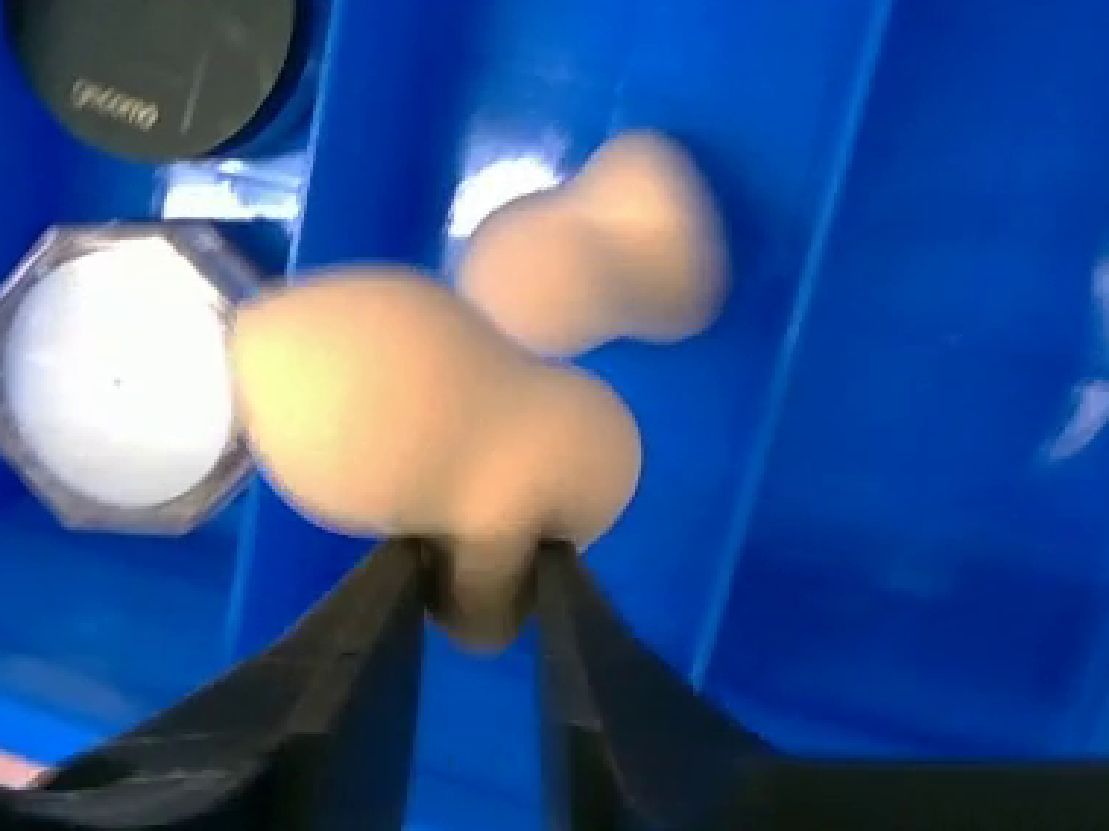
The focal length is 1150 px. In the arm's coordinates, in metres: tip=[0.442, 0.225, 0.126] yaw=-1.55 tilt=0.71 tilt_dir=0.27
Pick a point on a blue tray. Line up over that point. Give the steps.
Blue tray: at (1031, 30)
Spot straight below the gripper: (475, 566)
Gap right in the picture ≈ 0.084 m
Gap up in the picture ≈ 0.079 m
Picture right, in the arm's axes = (cos(yaw), sin(yaw)) = (cos(-1.55), sin(-1.55)) = (0.021, -1.000)
Picture up, in the arm's axes = (-sin(yaw), cos(yaw)) = (1.000, 0.021)
Move = gap right · picture right + gap up · picture up = 0.084 · (0.021, -1.000) + 0.079 · (1.000, 0.021) = (0.081, -0.082) m
Target = tip + move = (0.442, 0.225) + (0.081, -0.082) = (0.523, 0.143) m
Length of the move = √(0.081² + (-0.082)²) = 0.115 m
Lined up to begin with (within 0.02 m)? 0.115 ≥ 0.02, so no
